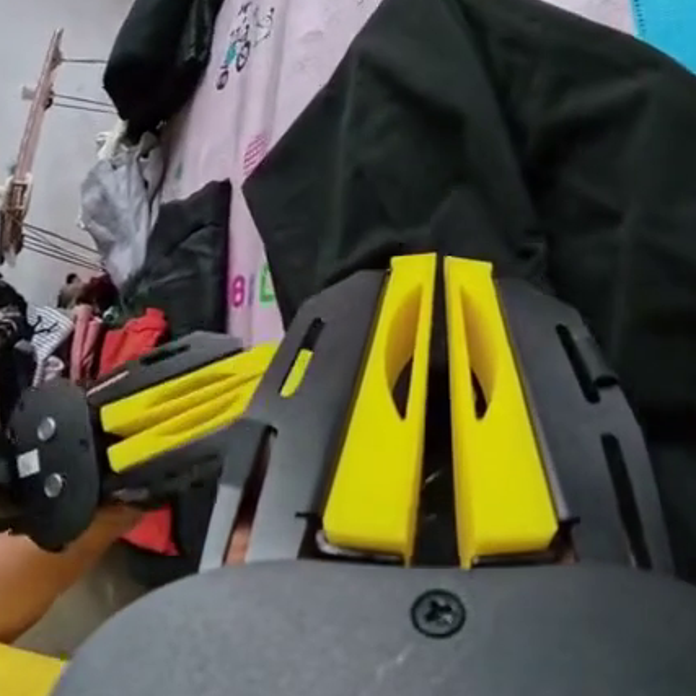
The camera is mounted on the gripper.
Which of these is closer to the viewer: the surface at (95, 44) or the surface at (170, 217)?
The surface at (170, 217) is closer.
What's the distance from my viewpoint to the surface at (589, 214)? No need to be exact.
Depth: 7 inches.
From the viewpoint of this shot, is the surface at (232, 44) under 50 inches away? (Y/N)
Y
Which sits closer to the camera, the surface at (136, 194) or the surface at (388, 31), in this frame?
The surface at (388, 31) is closer to the camera.
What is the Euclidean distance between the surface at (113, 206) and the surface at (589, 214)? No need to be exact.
Roughly 45 inches.
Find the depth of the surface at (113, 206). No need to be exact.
41 inches.
